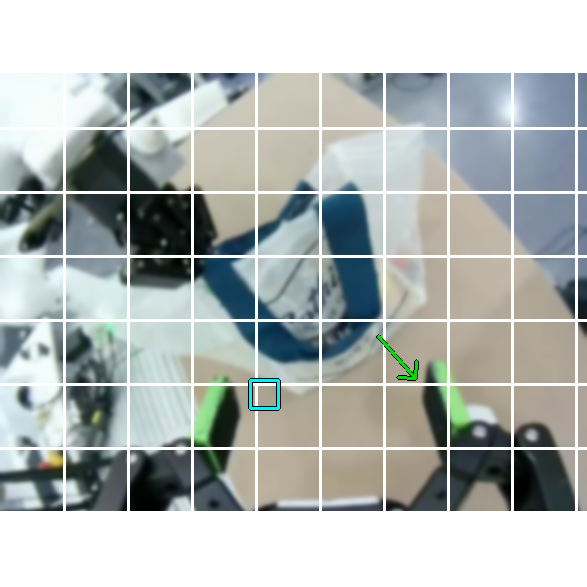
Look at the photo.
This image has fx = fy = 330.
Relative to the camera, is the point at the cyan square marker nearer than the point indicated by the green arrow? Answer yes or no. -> no
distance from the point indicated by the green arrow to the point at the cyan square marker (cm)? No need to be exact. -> 21
